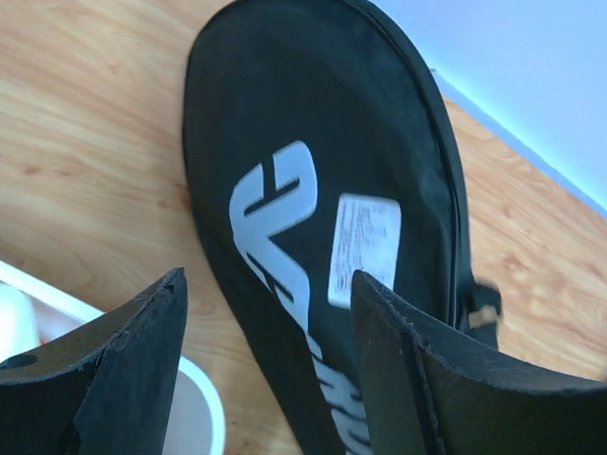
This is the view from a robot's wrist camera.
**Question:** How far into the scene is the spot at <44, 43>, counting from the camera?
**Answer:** 0.30 m.

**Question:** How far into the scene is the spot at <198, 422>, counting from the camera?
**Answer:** 0.29 m.

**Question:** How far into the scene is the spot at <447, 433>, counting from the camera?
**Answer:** 0.07 m.

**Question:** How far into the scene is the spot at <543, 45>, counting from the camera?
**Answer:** 0.46 m.

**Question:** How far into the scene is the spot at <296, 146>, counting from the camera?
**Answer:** 0.24 m.

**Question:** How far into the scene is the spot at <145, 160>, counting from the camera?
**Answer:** 0.34 m.

